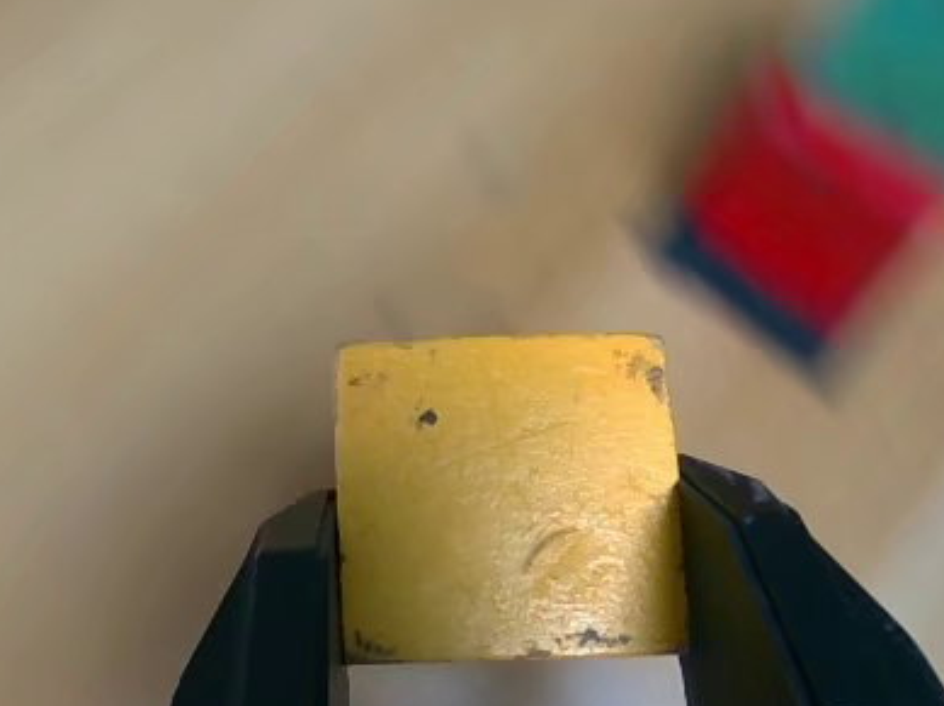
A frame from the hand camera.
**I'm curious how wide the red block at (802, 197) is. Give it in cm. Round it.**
4 cm

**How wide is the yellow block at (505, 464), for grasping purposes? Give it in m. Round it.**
0.04 m

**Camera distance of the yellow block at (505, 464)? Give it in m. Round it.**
0.12 m

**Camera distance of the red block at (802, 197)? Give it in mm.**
181 mm

